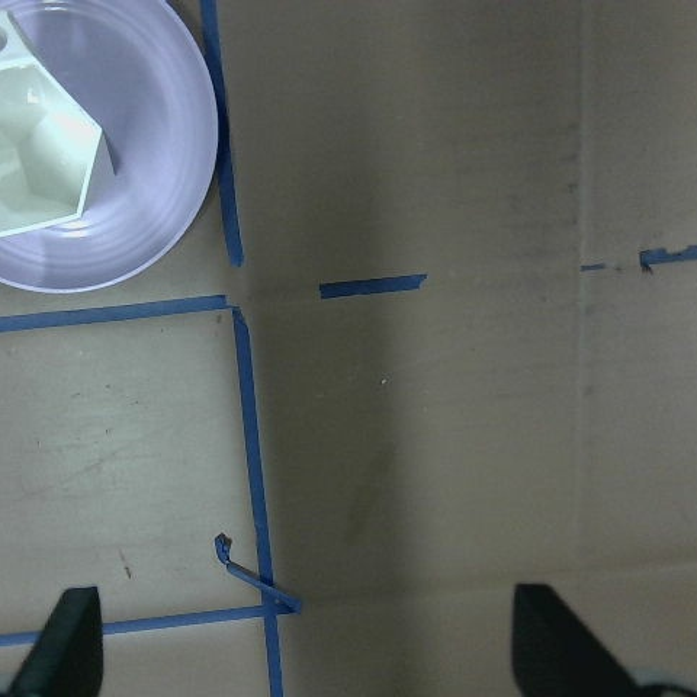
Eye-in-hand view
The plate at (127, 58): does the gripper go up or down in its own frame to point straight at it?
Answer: up
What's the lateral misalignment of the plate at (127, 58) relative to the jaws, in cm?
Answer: left 9.4 cm
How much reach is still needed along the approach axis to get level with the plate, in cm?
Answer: approximately 27.9 cm
